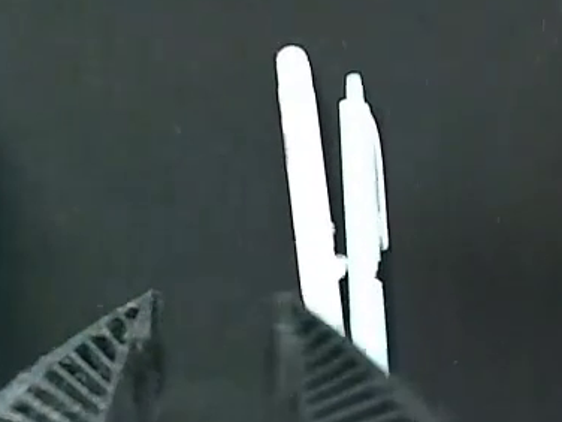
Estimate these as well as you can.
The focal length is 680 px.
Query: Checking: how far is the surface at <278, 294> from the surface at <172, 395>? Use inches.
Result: About 1.9 inches.
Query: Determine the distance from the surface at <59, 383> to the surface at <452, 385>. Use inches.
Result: About 6.1 inches.
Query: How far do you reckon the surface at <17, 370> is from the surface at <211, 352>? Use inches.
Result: About 2.6 inches.
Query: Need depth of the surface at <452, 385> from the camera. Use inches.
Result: About 8.8 inches.
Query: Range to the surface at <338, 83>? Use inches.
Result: About 9.6 inches.
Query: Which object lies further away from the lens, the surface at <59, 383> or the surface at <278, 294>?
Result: The surface at <278, 294>.
